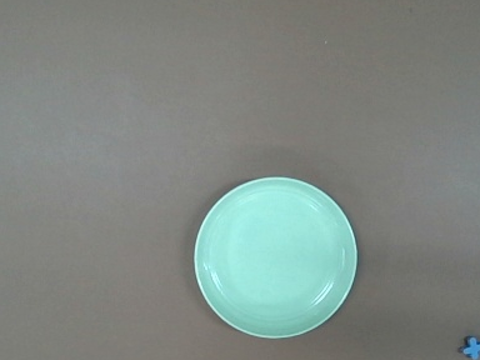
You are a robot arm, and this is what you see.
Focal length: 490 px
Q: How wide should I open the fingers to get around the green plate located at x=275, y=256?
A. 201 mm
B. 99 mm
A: A. 201 mm
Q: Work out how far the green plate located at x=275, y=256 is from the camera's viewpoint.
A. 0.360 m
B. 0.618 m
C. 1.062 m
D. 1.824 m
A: B. 0.618 m
